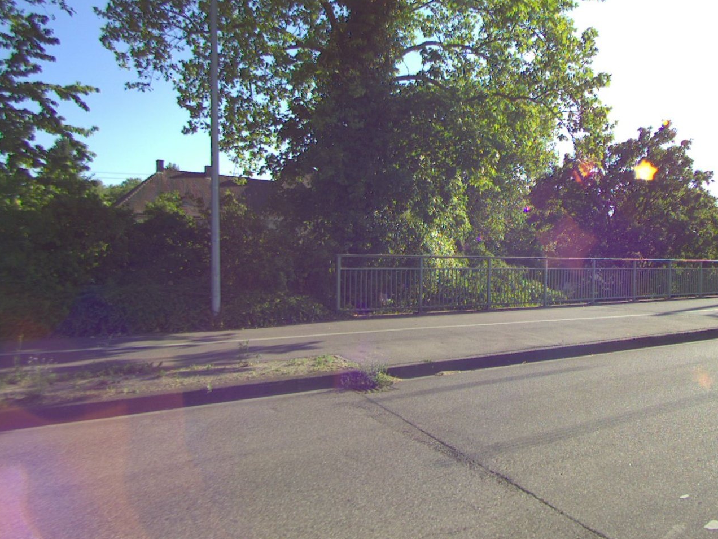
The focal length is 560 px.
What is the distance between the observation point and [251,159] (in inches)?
632

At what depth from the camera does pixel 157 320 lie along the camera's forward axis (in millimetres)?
10300

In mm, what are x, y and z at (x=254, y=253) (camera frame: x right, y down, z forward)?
(-2240, -328, 12630)

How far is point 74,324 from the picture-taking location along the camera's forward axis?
9679mm

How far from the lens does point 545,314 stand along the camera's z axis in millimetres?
12357

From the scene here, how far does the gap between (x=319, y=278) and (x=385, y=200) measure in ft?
10.5

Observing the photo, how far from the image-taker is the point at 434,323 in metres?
10.8

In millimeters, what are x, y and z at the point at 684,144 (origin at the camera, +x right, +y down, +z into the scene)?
(18158, -6692, 29336)

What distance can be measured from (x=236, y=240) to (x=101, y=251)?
3.69m

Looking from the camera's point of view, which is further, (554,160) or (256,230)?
(554,160)

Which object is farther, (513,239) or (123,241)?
(513,239)

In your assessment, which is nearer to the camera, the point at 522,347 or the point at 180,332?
the point at 522,347

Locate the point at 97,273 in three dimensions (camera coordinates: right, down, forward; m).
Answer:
(-4.79, 0.06, 11.03)

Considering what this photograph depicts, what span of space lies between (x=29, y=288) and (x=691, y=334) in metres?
12.2

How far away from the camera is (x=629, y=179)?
3144 centimetres

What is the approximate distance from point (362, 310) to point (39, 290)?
236 inches

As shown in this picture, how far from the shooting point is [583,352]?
907 centimetres

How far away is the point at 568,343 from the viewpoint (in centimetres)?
896

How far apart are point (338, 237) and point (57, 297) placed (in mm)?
5527

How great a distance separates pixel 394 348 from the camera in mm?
8399

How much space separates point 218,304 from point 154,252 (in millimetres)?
2157

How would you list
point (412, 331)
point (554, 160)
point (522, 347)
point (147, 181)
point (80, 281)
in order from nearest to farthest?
point (522, 347), point (412, 331), point (80, 281), point (554, 160), point (147, 181)

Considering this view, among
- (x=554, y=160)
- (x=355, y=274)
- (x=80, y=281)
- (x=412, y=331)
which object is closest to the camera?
(x=412, y=331)
